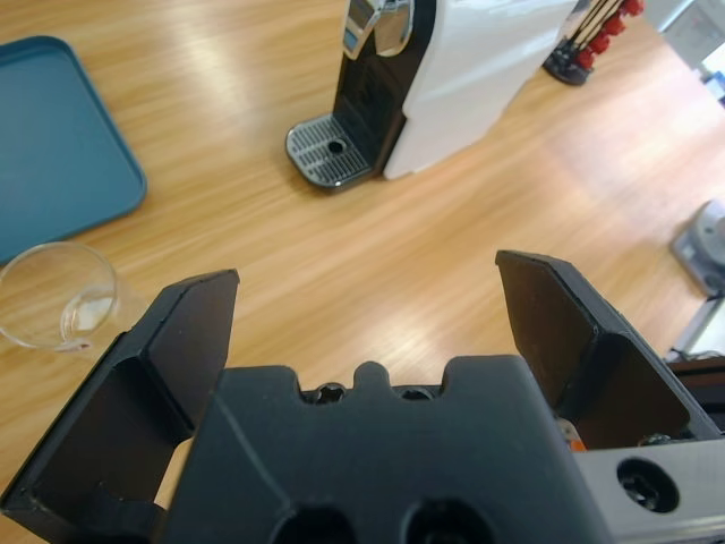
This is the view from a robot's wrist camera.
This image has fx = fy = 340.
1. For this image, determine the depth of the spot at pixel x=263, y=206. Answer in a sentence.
The spot at pixel x=263, y=206 sits about 35.4 centimeters away.
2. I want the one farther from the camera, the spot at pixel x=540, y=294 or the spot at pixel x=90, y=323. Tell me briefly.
The spot at pixel x=90, y=323, I'd say.
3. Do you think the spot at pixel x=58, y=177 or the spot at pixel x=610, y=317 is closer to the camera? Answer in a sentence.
The nearer one is the spot at pixel x=610, y=317.
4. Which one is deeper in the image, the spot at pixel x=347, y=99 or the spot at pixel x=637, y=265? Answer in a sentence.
The spot at pixel x=637, y=265 is more distant.
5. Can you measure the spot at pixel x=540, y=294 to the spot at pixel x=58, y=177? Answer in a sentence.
I'd say 41.6 centimeters.
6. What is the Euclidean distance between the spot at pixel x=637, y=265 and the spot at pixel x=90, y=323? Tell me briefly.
Best guess: 64.7 centimeters.
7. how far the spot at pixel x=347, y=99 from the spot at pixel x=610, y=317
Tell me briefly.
Roughly 35.1 centimeters.
